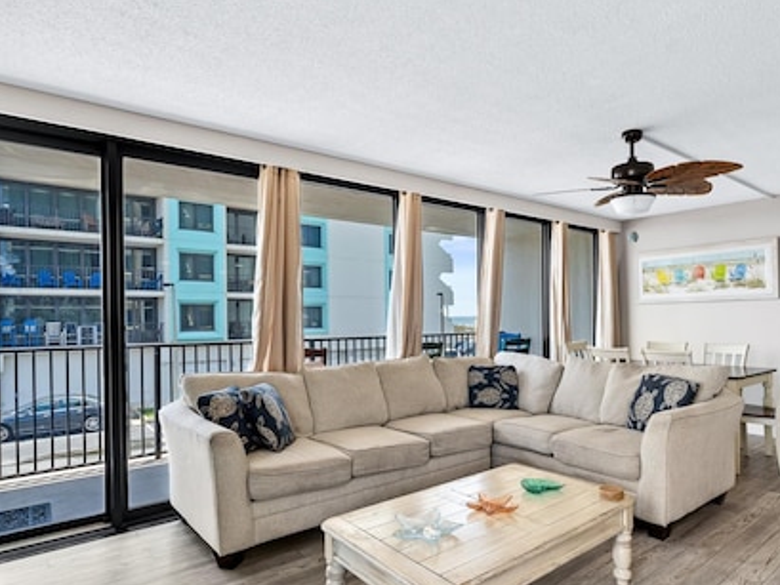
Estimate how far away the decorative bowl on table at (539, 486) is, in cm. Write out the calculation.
Endpoints: (520, 485), (563, 487)
True size ≈ 20.9 cm
Apparent size = sqrt((563 - 520)^2 + (487 - 485)^2) = 43 px
Focal length ≈ 510 px
Depth = focal length * true size / apparent size = 510 * 20.9 / 43 = 247.9 cm
